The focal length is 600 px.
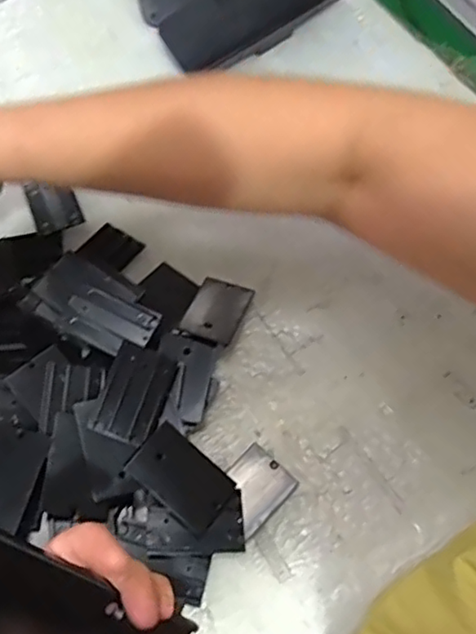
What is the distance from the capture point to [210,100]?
0.926 ft

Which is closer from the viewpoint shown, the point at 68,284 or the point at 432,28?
the point at 68,284

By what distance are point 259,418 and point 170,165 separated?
6.74 inches

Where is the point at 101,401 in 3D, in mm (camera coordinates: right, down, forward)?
(-79, 49, 345)

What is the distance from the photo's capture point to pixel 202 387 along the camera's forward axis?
375 mm

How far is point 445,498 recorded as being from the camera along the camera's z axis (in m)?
0.36

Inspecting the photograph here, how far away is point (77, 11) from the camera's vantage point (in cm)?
54.7

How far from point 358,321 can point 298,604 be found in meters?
0.18

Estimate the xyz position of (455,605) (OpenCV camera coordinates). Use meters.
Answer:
(0.087, 0.116, 0.244)

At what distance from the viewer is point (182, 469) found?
34.3 centimetres

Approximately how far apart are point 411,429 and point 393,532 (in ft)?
0.21

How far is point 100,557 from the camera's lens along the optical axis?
0.23 m

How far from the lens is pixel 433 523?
0.36 m

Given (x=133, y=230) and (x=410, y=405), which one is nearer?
(x=410, y=405)

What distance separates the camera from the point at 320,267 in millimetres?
424

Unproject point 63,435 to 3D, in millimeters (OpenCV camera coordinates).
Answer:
(-98, 67, 336)

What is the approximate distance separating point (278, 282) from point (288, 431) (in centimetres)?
10.4

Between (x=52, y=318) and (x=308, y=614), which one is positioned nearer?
(x=308, y=614)

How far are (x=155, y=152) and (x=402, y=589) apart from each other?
24.1 centimetres

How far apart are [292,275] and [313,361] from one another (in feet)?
0.21

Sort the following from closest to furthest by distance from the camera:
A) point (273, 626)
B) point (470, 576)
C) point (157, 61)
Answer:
point (470, 576), point (273, 626), point (157, 61)

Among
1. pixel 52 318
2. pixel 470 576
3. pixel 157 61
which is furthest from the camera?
pixel 157 61

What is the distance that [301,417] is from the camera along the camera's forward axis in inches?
15.16
